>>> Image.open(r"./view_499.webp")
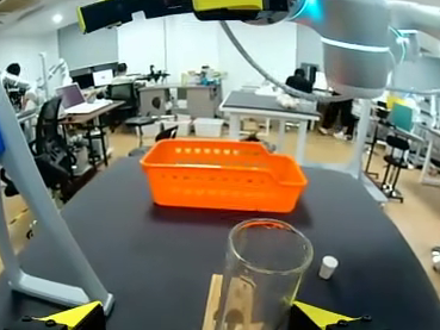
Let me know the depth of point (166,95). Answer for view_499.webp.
3.81 meters.
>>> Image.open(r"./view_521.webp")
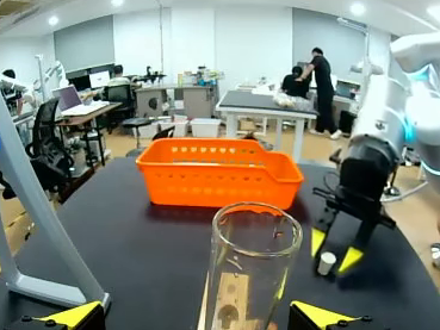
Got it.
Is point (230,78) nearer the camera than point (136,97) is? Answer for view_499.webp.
No.
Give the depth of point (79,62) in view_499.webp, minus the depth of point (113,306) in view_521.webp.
4.76 meters.
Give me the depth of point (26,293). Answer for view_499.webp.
0.23 meters.
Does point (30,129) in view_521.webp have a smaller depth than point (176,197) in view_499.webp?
No.
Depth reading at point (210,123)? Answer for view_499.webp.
3.68 meters.
